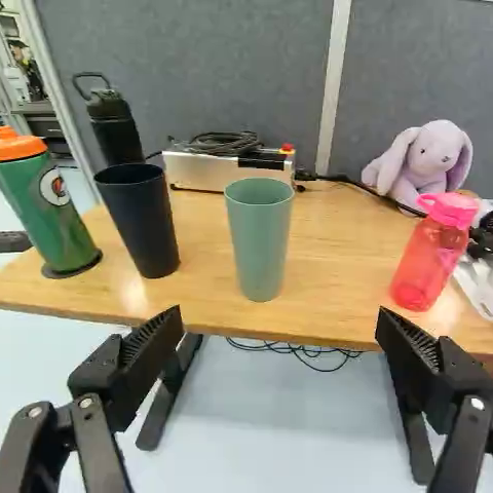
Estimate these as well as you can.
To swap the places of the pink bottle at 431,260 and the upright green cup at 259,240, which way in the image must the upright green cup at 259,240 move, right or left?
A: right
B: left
A
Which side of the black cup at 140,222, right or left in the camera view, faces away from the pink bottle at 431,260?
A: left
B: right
A
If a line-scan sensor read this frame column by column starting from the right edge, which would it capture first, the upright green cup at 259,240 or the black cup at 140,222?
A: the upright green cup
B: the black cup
A
